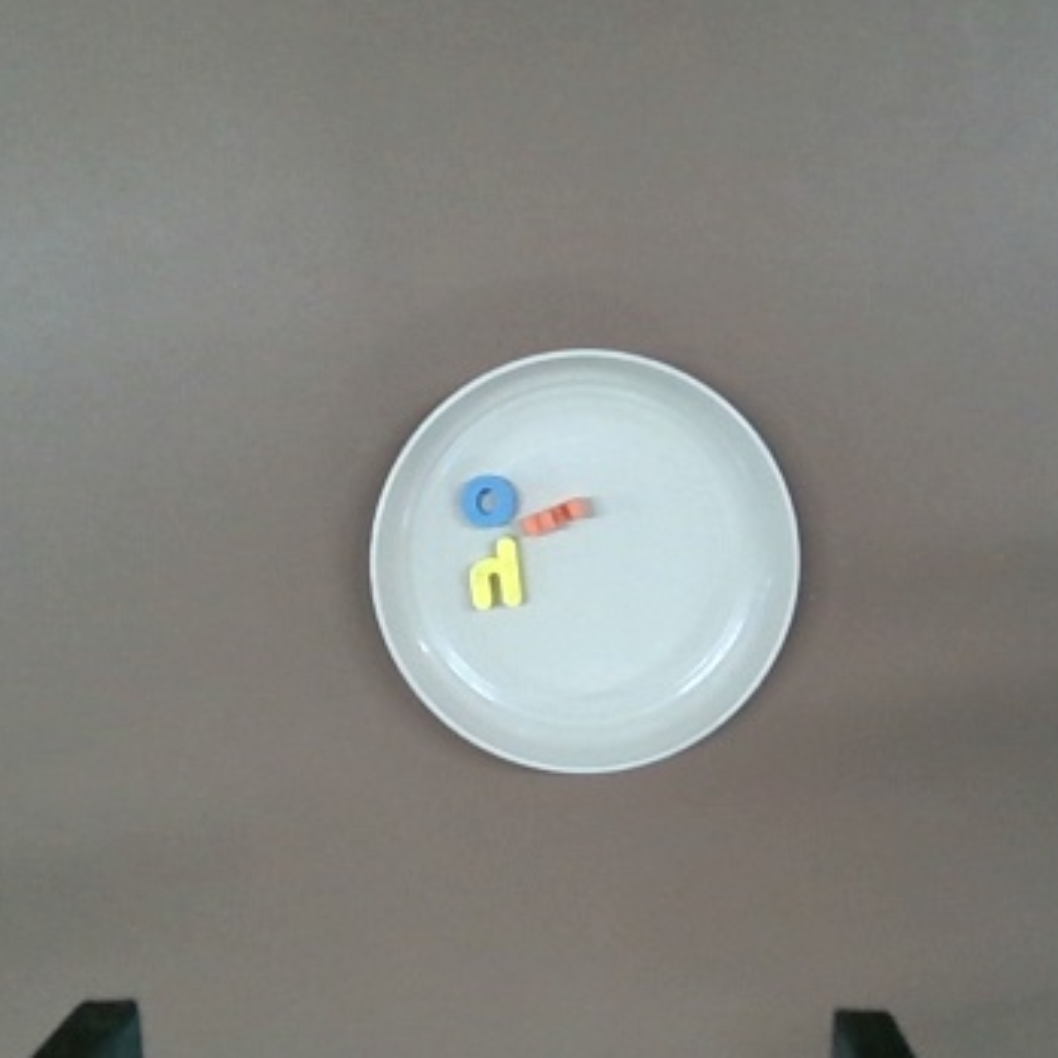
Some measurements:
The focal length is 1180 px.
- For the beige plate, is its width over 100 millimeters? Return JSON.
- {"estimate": true}
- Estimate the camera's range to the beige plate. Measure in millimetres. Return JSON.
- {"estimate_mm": 565}
